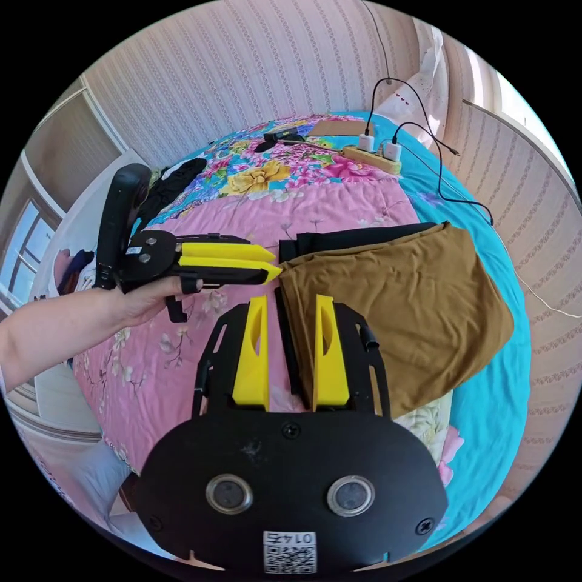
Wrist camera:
The spot at pixel (x=170, y=357) is at a depth of 0.25 meters.
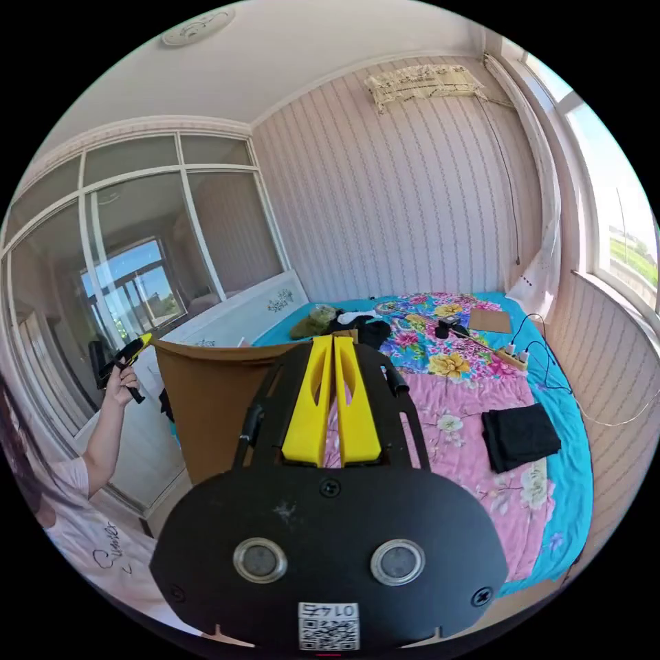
The spot at pixel (x=444, y=441) is at a depth of 0.53 meters.
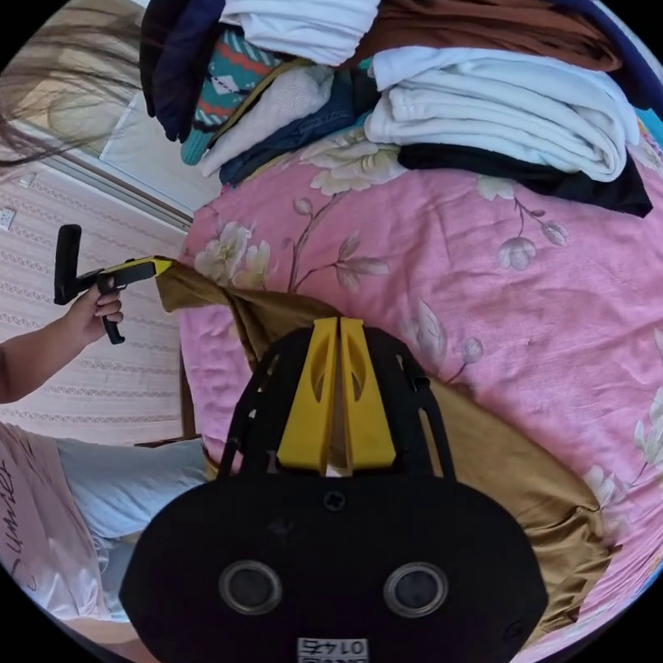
The spot at pixel (x=429, y=197) is at a depth of 0.19 meters.
